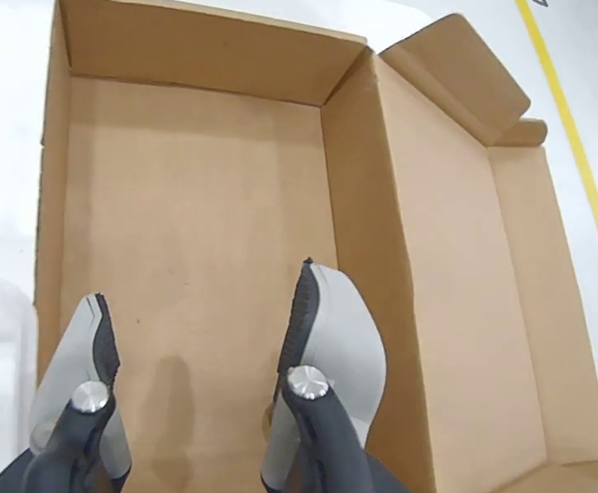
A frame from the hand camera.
distance from camera to the spot at (423, 99) (inches)? Return JSON.
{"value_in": 13.9}
How distant is the spot at (553, 226) from the spot at (403, 225) (inches)? Return JSON.
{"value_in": 9.8}
what's the real distance the spot at (545, 108) to the spot at (423, 99)
Measure in inches. Return JSON.
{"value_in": 64.8}
Is it the spot at (545, 108) or the spot at (423, 473) that's closer to the camera? Return JSON.
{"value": "spot at (423, 473)"}
Distance of the spot at (265, 273) from the lens (inches)? Return JSON.
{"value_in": 11.4}
